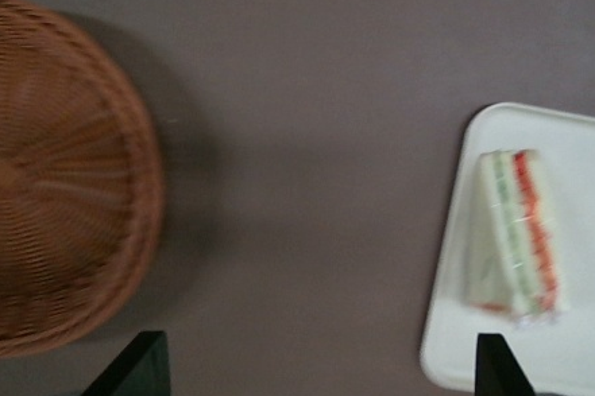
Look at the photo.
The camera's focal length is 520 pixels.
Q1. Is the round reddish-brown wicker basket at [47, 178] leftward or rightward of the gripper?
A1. left

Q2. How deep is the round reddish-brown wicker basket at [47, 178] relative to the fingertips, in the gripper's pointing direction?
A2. 29 centimeters

